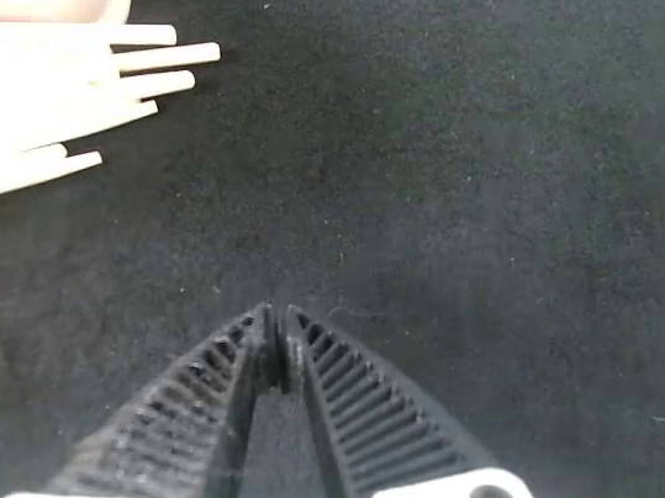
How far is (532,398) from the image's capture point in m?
0.173

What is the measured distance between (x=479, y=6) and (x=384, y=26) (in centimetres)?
3.7

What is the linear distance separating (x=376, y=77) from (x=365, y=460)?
0.145m

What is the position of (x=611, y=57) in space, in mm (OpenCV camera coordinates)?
(102, -71, 209)

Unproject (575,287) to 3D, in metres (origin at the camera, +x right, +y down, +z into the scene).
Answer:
(0.078, 0.013, 0.184)

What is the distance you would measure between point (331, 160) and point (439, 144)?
38 millimetres

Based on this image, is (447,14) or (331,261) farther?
(447,14)

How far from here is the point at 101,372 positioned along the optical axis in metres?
0.165

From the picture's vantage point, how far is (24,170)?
17.9cm

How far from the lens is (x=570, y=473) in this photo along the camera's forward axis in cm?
16.7

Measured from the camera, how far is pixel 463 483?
0.083m

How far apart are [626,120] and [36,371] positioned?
21.2 centimetres

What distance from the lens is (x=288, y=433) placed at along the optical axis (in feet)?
0.535

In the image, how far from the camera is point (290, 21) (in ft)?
0.672

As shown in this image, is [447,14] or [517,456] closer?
[517,456]

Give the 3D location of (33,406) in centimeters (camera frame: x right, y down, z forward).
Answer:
(-8.7, 4.6, 16.1)

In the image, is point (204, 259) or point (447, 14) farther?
point (447, 14)

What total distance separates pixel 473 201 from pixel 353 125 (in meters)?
0.049

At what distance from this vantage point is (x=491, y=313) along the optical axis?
0.179m

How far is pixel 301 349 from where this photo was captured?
122 millimetres

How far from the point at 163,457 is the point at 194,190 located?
0.110 meters
